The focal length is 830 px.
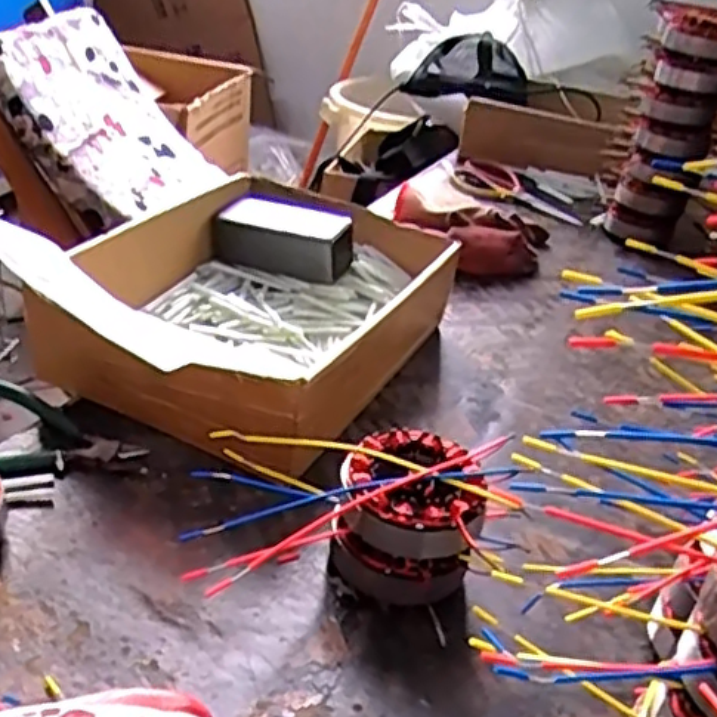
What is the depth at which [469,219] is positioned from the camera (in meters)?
0.945

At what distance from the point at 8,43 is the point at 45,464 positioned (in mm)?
865

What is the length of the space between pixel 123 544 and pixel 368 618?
0.524 feet

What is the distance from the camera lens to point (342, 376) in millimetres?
581

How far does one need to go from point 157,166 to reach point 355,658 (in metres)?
1.070

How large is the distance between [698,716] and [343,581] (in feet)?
0.702

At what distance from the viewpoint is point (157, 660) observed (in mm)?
448

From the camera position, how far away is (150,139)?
135.7cm

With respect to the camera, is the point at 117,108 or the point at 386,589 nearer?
the point at 386,589

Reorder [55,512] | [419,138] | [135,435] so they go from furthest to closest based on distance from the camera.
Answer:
[419,138], [135,435], [55,512]

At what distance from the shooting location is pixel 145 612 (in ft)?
1.544

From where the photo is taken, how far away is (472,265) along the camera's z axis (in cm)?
89.7

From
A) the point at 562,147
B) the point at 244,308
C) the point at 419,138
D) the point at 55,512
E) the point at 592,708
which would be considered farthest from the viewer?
the point at 419,138

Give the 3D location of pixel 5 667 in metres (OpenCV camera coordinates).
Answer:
(-0.184, 0.161, 0.427)

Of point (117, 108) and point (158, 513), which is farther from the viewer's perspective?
point (117, 108)

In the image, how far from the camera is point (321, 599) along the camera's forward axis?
505mm

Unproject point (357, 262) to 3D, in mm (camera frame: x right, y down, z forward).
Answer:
(-2, -91, 785)

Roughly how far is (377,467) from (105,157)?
36.08 inches

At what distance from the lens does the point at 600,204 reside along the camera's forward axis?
1.141 metres

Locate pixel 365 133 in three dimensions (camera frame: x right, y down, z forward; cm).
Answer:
(1.3, -42.8, 158.5)

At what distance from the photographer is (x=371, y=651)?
473 mm

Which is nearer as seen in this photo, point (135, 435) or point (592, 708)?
point (592, 708)

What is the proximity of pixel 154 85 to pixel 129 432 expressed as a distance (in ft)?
4.478
